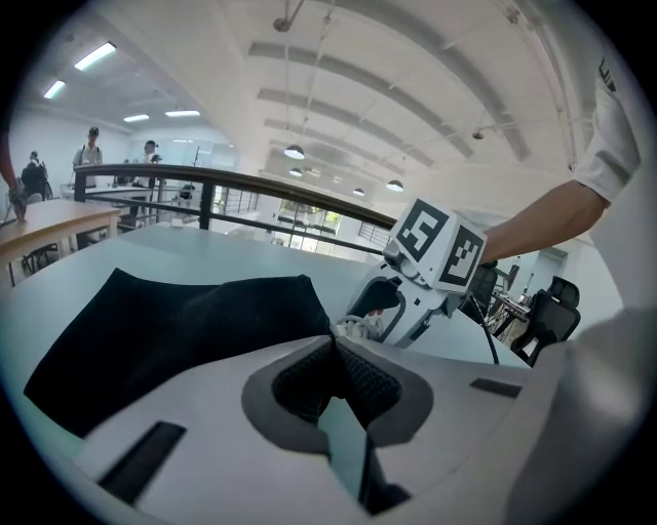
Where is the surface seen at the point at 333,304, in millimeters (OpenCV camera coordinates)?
(4, 98, 345)

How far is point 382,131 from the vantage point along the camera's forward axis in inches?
138.86

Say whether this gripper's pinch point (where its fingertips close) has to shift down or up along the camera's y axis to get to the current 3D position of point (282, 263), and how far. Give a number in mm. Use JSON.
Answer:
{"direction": "up", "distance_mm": 46}

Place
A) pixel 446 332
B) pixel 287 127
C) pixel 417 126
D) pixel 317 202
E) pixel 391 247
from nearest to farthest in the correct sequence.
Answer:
1. pixel 391 247
2. pixel 446 332
3. pixel 317 202
4. pixel 417 126
5. pixel 287 127

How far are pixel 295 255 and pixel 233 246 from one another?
22.0cm

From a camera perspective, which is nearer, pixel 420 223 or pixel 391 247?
pixel 420 223

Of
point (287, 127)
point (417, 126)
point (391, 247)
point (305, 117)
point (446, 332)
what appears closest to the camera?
point (391, 247)

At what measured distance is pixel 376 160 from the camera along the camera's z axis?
4906mm

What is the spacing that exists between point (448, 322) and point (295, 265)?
52.2 cm

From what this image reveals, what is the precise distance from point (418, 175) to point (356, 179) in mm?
2489

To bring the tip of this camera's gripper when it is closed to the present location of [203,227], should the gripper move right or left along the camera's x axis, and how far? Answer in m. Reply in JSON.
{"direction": "left", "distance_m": 0.703}

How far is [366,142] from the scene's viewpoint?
4059mm

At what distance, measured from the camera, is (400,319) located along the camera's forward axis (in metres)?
0.164

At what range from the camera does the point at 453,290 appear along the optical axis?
0.430 ft

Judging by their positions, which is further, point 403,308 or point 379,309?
point 379,309

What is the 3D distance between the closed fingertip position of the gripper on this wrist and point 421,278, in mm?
104

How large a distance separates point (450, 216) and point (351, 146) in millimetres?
5805

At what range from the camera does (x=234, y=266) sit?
1.178 feet

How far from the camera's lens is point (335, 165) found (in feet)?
18.426

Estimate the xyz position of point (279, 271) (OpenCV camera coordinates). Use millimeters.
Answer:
(-142, 29, 414)

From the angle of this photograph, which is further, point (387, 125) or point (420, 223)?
point (387, 125)

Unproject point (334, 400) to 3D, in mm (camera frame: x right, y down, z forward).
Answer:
(3, 158, 141)

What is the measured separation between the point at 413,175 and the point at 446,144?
2162 mm

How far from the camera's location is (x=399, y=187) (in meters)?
4.088

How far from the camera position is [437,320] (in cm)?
39.8

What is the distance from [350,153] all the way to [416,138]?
91.35 inches

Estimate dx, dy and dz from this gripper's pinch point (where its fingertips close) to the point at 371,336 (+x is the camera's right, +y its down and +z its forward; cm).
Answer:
(4.3, 4.4, 7.5)
